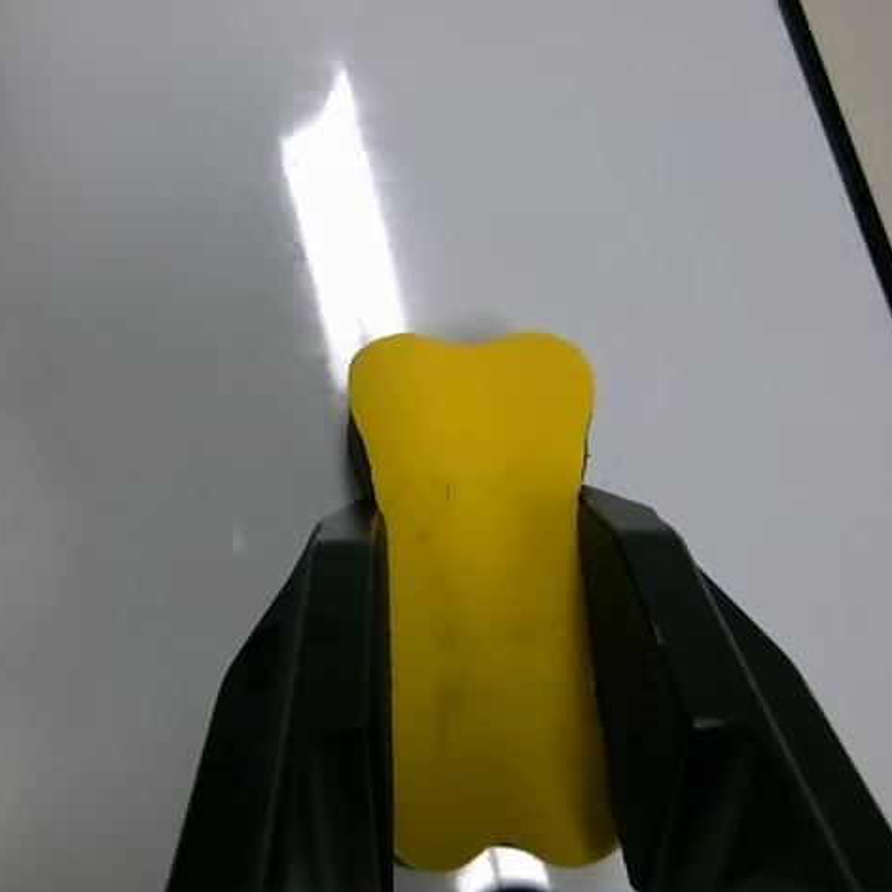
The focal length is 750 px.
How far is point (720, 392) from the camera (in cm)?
12.6
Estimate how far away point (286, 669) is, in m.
0.067
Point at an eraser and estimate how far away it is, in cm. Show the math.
Position in the image: (480, 570)
Edges: (470, 344), (493, 845)
Size in pixels = √((493 − 470)² + (845 − 344)²) = 502 px
Actual size ≈ 6.1 cm
Depth = focal length × actual size / size in pixels = 750 × 6.1 / 502 = 9.1 cm
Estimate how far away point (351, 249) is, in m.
0.123
